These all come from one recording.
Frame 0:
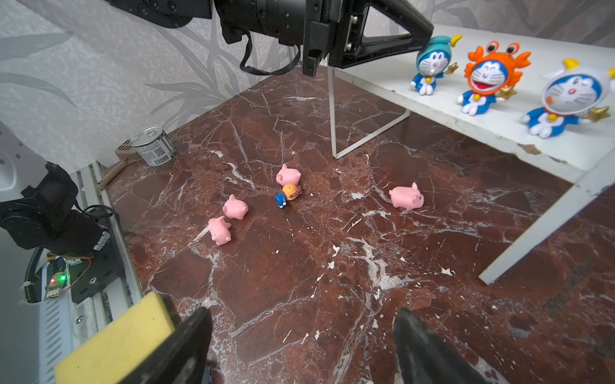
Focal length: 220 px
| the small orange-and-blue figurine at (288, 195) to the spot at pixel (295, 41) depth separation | 150 millimetres |
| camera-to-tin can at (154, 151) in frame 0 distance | 498 millimetres |
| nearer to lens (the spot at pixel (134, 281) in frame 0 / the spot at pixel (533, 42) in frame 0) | the spot at pixel (533, 42) in frame 0 |
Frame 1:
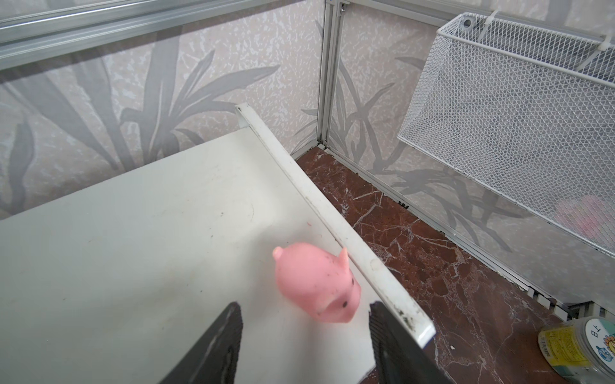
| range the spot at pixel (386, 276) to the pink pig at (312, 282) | 37 millimetres |
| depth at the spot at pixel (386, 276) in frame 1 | 107 millimetres |
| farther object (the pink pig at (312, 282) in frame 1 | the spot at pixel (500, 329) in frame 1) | the spot at pixel (500, 329) in frame 1 |
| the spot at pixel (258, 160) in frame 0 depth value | 479 millimetres |
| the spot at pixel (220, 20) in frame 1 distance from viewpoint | 357 millimetres |
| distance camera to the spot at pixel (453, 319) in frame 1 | 420 millimetres |
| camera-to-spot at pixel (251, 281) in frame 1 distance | 128 millimetres |
